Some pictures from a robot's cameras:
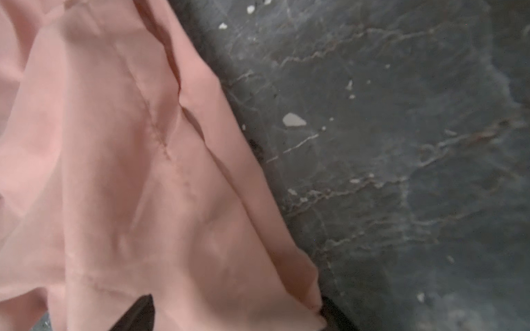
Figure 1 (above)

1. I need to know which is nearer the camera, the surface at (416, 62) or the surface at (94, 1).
surface at (416, 62)
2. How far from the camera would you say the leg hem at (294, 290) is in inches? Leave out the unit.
3.7
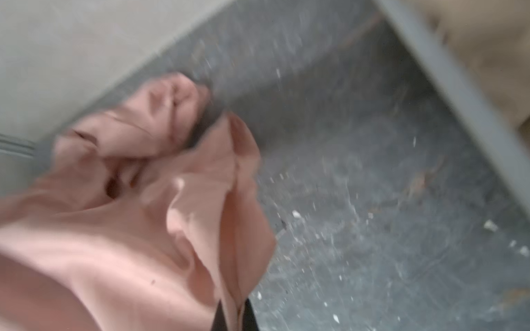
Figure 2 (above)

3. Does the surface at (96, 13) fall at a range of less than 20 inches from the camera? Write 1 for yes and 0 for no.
1
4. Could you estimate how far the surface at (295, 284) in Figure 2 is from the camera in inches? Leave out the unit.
10.1
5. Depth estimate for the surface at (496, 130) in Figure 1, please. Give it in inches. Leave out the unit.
3.1
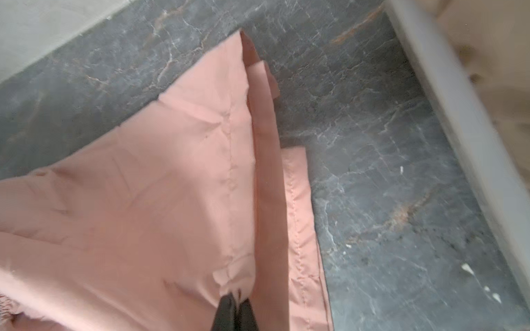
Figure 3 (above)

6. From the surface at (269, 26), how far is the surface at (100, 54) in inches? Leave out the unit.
10.1
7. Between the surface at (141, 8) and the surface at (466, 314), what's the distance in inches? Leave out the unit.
18.4
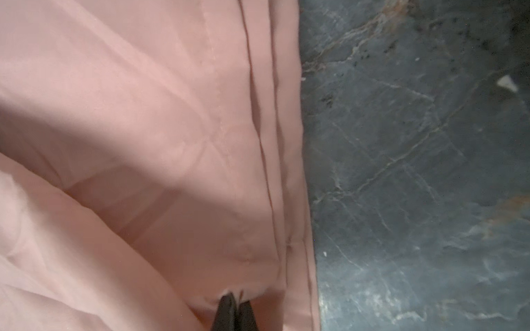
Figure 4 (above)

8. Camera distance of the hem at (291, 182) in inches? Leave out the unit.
4.9
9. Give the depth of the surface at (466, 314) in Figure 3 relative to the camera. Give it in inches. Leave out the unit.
7.8
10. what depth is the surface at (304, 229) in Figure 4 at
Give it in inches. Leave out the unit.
5.0
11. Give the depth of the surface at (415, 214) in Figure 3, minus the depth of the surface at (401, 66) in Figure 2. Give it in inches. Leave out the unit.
-1.8
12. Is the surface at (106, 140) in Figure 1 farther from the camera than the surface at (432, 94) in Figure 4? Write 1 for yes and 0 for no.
0
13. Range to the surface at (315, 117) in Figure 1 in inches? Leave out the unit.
3.7
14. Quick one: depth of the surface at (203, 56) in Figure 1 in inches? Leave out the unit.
4.1
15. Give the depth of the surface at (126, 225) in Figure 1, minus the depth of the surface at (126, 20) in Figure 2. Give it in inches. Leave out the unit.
-10.8
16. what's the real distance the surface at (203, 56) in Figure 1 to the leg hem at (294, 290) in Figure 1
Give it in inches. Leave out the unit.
4.0
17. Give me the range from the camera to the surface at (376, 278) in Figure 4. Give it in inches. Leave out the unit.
5.0
